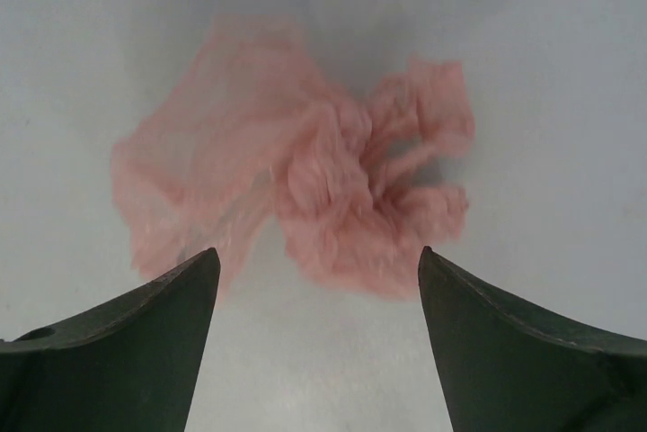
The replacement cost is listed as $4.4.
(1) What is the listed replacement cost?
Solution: $4.4
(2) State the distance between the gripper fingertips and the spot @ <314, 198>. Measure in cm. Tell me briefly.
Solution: About 5.2 cm straight-line.
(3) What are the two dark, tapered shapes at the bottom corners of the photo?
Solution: They are the fingers of the gripper that the camera is mounted on.
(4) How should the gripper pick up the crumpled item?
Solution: Close the jaws gently around a bunched-up part and lift it slowly so that it doesn't snag or tear.
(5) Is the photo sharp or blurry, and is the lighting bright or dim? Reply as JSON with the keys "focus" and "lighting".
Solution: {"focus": "blurry", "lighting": "dim"}
